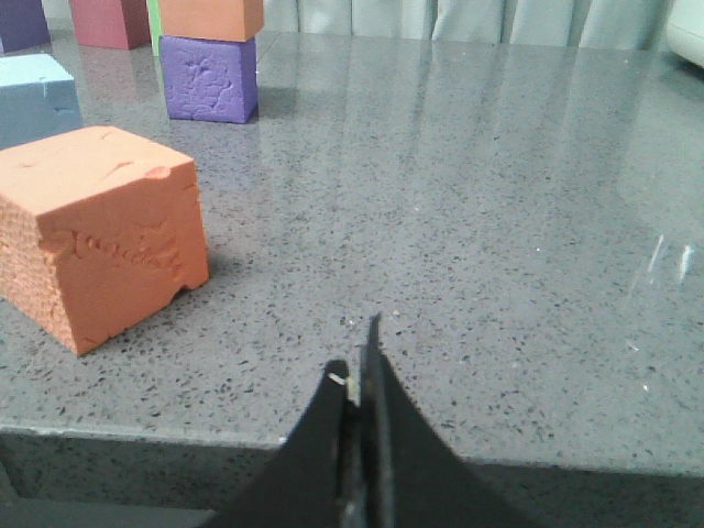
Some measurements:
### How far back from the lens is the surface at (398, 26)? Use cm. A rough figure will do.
71 cm

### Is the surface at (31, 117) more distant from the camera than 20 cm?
yes

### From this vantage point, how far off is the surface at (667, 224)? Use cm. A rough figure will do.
31 cm

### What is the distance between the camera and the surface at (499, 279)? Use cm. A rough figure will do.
26 cm

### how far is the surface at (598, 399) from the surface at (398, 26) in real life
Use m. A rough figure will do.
0.62 m

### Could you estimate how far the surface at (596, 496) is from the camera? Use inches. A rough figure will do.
7 in

